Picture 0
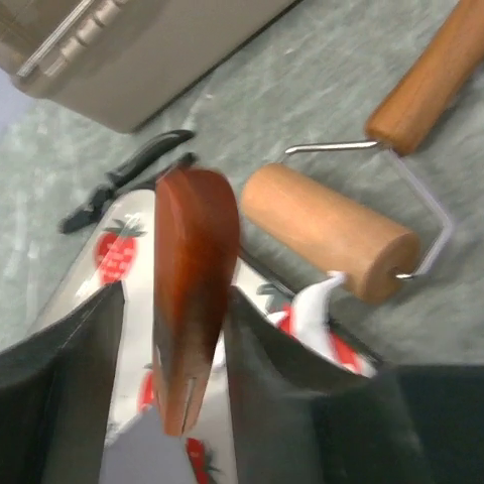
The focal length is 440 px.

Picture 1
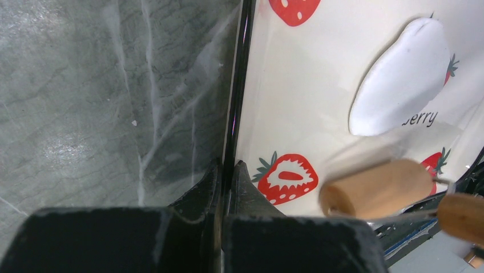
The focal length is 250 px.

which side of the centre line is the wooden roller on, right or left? right
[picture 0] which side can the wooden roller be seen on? right
